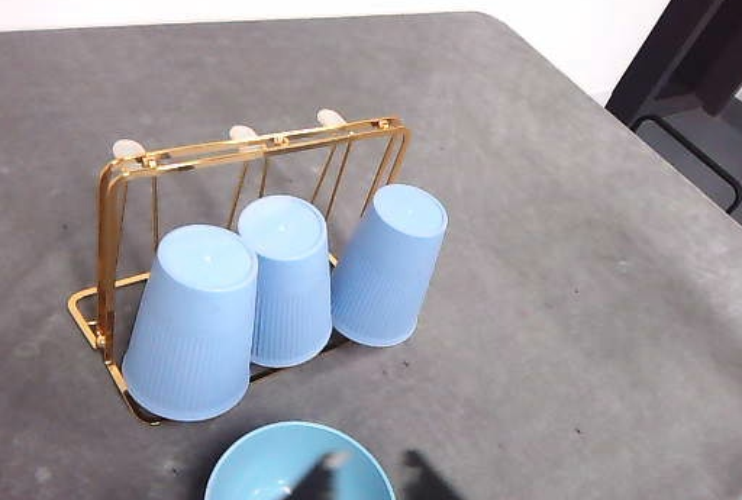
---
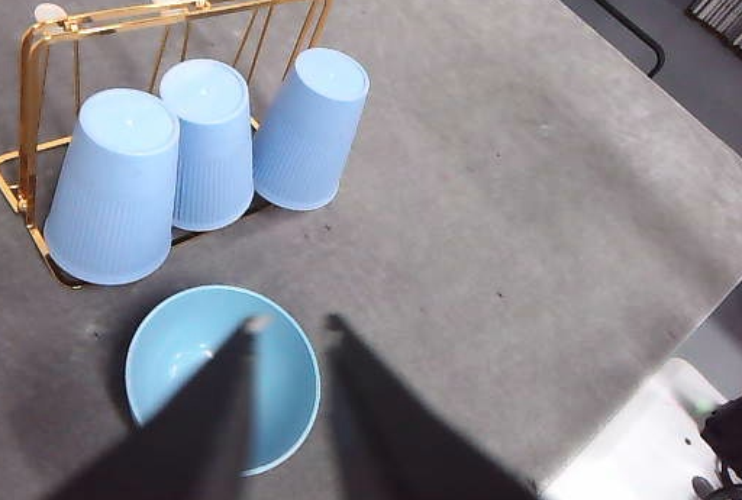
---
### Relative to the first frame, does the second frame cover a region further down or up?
Down

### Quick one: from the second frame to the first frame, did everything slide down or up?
Down

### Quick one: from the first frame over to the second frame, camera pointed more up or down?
Down

